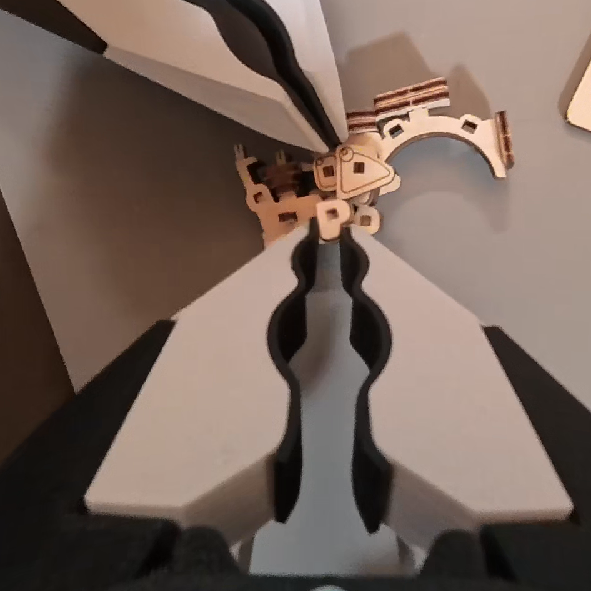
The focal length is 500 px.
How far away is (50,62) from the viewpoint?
209mm

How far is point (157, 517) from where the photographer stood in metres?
0.07

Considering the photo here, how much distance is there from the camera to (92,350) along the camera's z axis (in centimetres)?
21.9

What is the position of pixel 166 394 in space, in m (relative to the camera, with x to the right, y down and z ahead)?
(-0.020, 0.015, 0.082)

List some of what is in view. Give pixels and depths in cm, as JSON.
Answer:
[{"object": "model", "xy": [440, 125], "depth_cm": 14.9}]

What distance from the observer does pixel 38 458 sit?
74 mm

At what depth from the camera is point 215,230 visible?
0.20 m

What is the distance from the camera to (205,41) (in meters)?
0.12

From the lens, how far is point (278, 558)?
203 mm

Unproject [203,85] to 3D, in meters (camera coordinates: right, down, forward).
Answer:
(-0.023, -0.054, 0.126)

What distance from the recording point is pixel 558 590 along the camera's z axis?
0.06 meters
